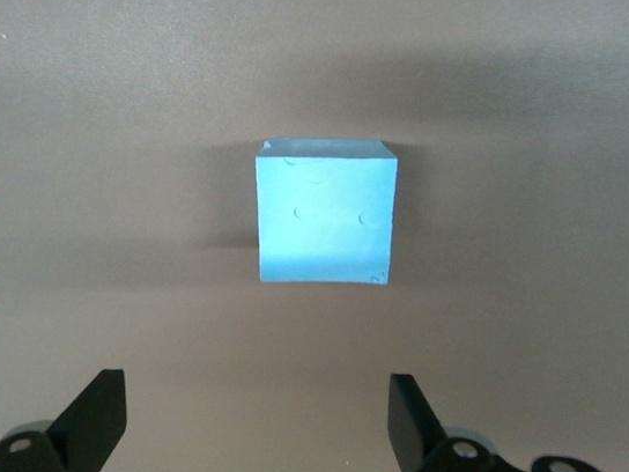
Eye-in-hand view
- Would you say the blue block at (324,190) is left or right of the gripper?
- right
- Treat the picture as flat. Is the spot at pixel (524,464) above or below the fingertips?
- below
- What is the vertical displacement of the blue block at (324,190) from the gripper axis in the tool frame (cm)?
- 7.7cm up
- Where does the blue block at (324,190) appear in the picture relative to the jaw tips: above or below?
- above
